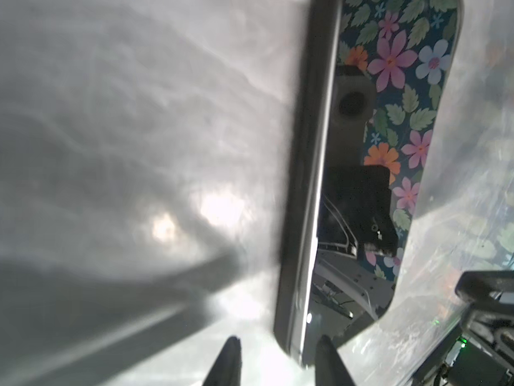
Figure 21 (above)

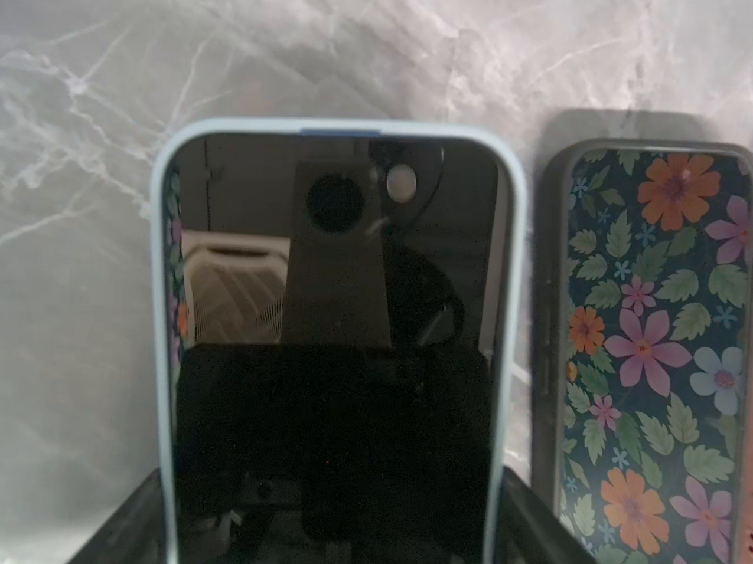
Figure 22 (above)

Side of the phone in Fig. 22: right.
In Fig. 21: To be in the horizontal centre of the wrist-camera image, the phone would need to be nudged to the left.
